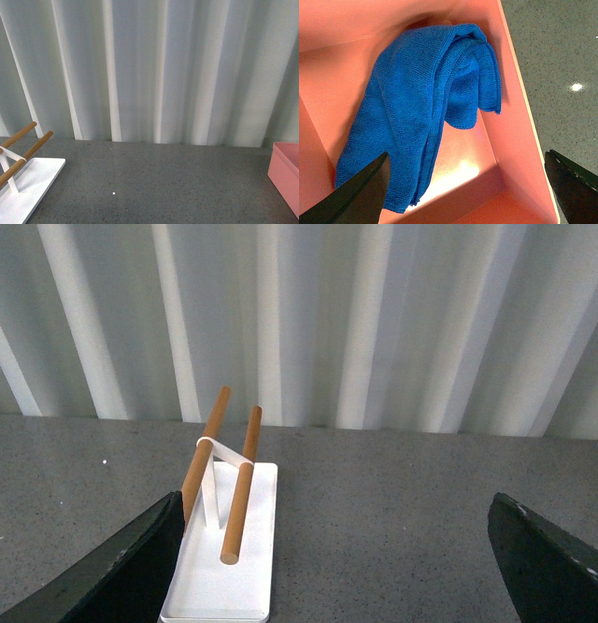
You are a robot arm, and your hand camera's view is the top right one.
### Exercise: find the lateral displacement from the fingertips to the bin seen at (518,140). Use a full sentence.
The side offset from the fingertips to the bin seen at (518,140) works out to 78 mm to the right.

### depth from camera for the bin seen at (518,140)
Use a full sentence.
The photo places the bin seen at (518,140) at a depth of 230 mm.

